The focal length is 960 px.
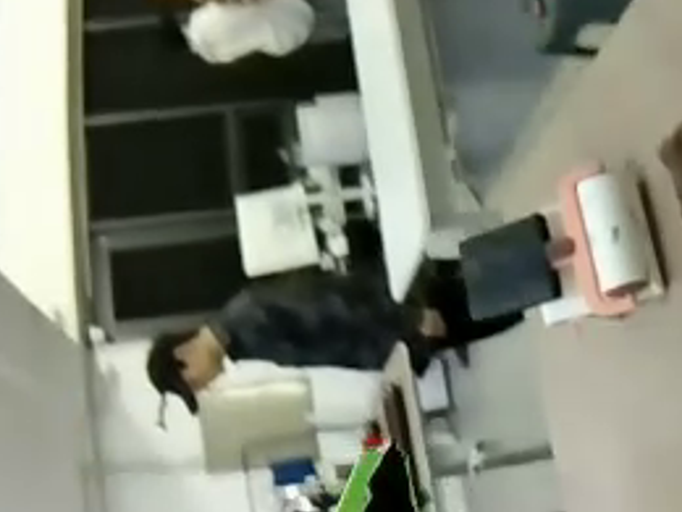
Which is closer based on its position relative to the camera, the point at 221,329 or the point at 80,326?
the point at 221,329

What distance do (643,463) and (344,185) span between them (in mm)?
4867

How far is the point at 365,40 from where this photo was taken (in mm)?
2334

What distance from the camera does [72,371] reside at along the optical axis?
6.240 m

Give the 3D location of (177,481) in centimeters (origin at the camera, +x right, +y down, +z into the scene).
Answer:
(-113.3, 153.0, 635.5)

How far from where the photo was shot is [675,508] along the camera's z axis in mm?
828

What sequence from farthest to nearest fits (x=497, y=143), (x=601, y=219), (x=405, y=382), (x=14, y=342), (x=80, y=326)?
1. (x=80, y=326)
2. (x=14, y=342)
3. (x=497, y=143)
4. (x=405, y=382)
5. (x=601, y=219)

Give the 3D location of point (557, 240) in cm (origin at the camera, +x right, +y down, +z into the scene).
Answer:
(19.2, -1.3, 83.9)

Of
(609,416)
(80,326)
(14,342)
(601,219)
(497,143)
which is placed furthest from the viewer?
(80,326)

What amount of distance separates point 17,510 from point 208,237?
118.46 inches

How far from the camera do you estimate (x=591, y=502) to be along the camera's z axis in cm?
107.4

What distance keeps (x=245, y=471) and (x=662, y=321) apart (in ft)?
19.181

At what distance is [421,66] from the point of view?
2.050 metres

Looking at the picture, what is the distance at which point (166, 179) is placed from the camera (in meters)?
6.908

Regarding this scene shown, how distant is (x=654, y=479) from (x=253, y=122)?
19.840 feet

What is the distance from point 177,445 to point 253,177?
1.965 m

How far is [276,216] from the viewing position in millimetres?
5597

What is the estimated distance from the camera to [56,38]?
6.366 meters

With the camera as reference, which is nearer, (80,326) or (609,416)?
(609,416)

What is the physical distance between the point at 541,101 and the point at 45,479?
10.959ft

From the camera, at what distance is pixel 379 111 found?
7.551 feet

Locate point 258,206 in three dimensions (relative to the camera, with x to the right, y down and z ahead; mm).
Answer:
(-490, -288, 5619)

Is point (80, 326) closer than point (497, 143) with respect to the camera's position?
No
